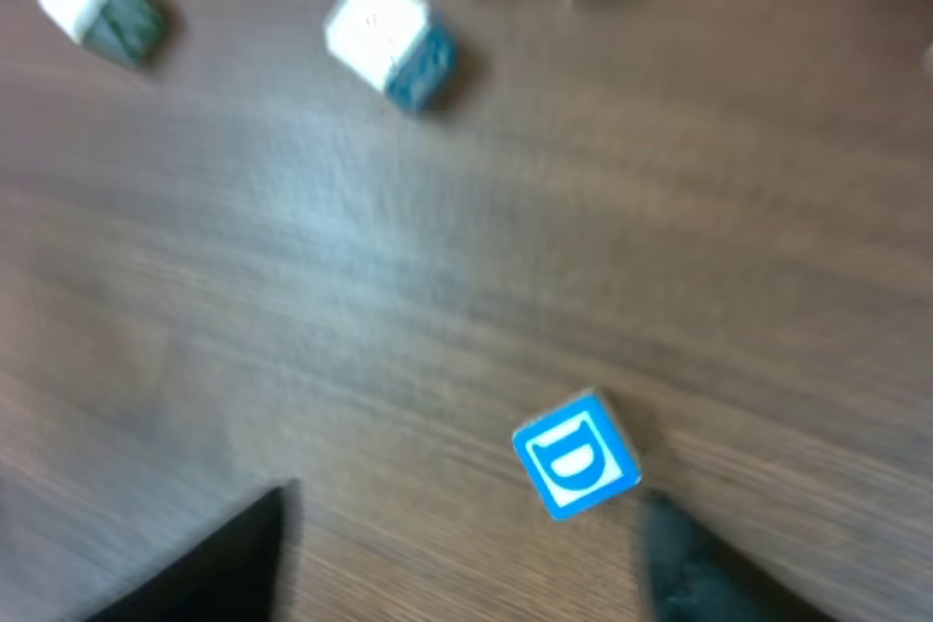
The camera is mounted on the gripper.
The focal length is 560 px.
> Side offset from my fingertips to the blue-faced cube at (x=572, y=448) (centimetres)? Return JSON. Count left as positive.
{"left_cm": -3.4}
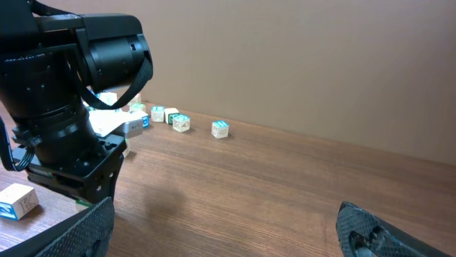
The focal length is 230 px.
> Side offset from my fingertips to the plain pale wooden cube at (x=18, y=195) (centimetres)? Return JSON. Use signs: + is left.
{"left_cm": 26.1}
